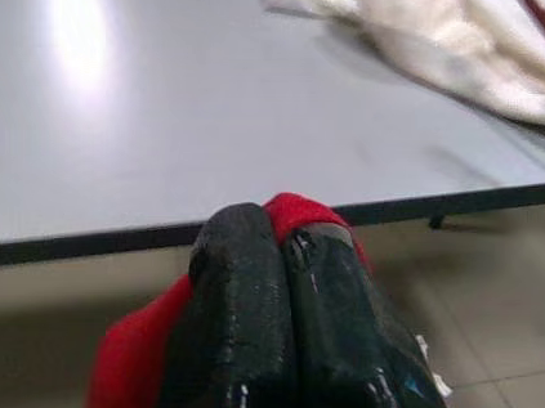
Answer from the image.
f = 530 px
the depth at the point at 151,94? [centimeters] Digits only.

32

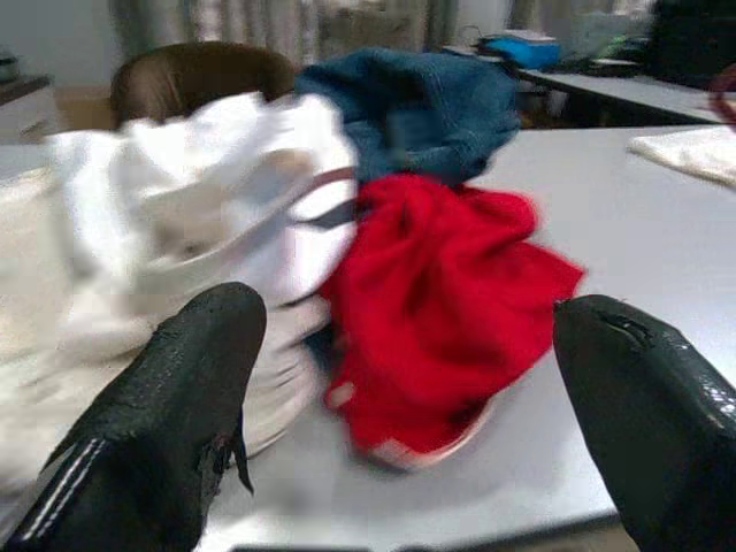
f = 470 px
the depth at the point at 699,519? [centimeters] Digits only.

6

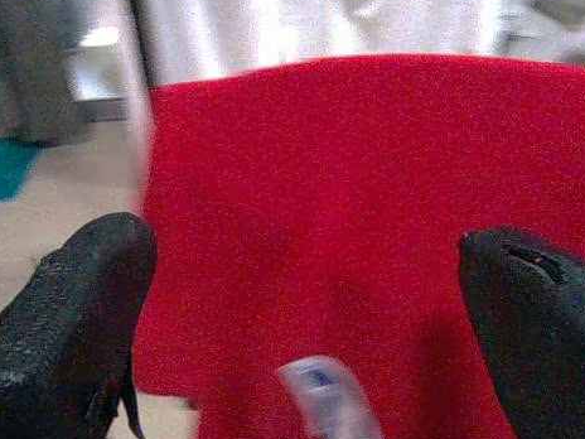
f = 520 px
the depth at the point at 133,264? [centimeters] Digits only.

8

